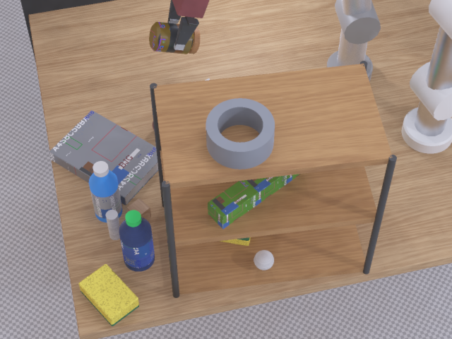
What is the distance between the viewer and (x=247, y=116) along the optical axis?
1584 mm

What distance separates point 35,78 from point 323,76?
67.39 inches

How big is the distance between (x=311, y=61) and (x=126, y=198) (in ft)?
1.90

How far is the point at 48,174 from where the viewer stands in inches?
115.16

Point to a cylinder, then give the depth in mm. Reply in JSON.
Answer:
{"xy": [113, 224], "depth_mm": 1866}

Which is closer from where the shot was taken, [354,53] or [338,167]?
[338,167]

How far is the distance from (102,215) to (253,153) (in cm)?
51.4

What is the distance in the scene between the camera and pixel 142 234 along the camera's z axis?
5.849 feet

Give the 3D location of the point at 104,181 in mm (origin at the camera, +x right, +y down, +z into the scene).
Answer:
(-241, 24, 1842)

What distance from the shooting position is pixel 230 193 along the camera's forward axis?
169.4cm

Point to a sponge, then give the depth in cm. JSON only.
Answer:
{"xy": [109, 294], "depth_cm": 180.2}

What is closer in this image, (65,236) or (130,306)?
(130,306)

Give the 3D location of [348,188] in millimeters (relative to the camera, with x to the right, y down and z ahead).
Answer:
(231, 35, 1749)

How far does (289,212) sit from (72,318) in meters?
1.12

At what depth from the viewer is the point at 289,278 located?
1.85 m

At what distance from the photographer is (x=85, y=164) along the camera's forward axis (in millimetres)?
1992

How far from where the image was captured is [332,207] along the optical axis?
67.87 inches

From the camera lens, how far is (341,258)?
1869 millimetres

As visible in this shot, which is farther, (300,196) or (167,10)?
(167,10)
